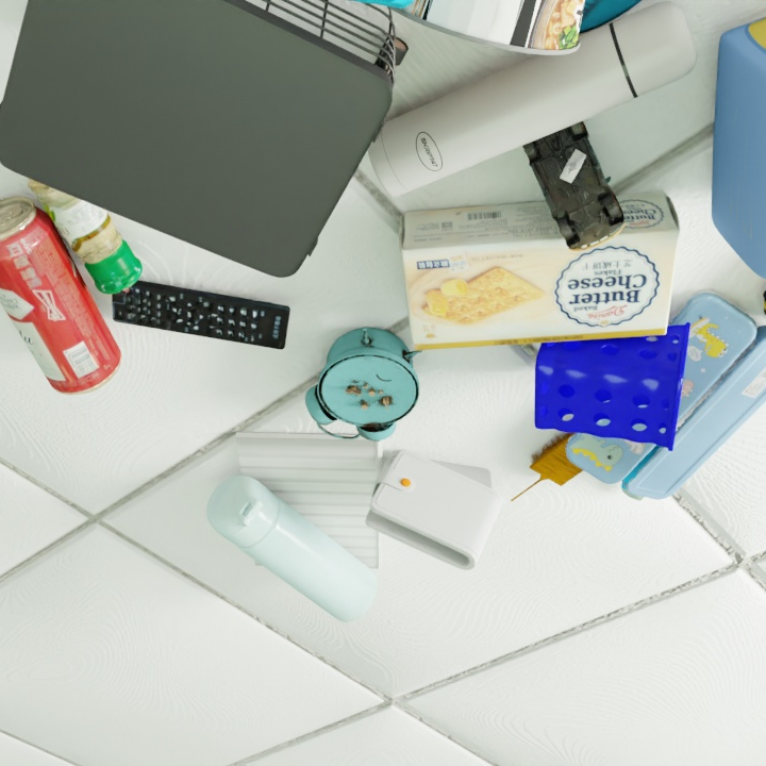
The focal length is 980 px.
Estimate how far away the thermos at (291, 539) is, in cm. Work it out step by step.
Opposite edges: (214, 489), (368, 610)
Physical size across the view ≈ 20.3 cm
Size in pixels = √((368 - 214)² + (610 - 489)²) = 196 px
Depth = focal length · physical size / size in pixels = 980 · 20.3 / 196 = 101.5 cm
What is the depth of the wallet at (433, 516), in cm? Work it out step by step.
Opposite edges: (380, 478), (493, 526)
Physical size across the view ≈ 11.9 cm
Size in pixels = √((493 - 380)² + (526 - 478)²) = 123 px
Depth = focal length · physical size / size in pixels = 980 · 11.9 / 123 = 94.8 cm
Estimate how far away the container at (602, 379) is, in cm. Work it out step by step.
Opposite edges: (534, 386), (682, 386)
Physical size across the view ≈ 12.3 cm
Size in pixels = 682 - 534 = 148 px
Depth = focal length · physical size / size in pixels = 980 · 12.3 / 148 = 81.4 cm
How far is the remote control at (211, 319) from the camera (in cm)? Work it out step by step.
Opposite edges: (111, 297), (286, 328)
Physical size across the view ≈ 15.2 cm
Size in pixels = √((286 - 111)² + (328 - 297)²) = 178 px
Depth = focal length · physical size / size in pixels = 980 · 15.2 / 178 = 83.7 cm
